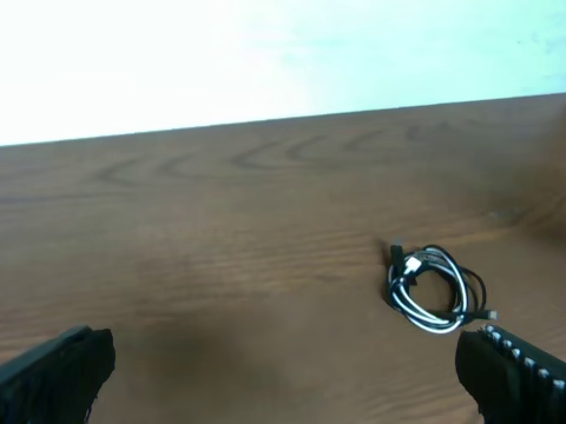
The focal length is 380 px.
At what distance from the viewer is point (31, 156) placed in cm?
56.7

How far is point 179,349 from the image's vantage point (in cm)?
39.4

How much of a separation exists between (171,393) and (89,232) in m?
0.235

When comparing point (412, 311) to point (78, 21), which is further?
point (78, 21)

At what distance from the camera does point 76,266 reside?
448mm

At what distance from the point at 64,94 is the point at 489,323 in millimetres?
649

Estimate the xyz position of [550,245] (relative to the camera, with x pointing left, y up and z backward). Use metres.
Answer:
(-0.393, -0.049, -0.554)

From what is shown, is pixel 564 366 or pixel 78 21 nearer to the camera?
pixel 564 366

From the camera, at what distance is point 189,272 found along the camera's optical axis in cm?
45.9

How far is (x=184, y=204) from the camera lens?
0.535m

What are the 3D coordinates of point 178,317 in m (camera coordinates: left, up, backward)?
(0.114, -0.115, -0.418)

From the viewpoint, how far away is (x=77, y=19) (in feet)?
1.628

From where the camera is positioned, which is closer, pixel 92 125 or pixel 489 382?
pixel 489 382

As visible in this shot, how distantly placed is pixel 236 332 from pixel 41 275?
0.233m

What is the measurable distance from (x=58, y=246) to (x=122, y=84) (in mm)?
258

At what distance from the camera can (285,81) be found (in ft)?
2.156

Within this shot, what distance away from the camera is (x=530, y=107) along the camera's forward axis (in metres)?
0.851

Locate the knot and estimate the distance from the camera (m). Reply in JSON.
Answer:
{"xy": [433, 289], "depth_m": 0.479}
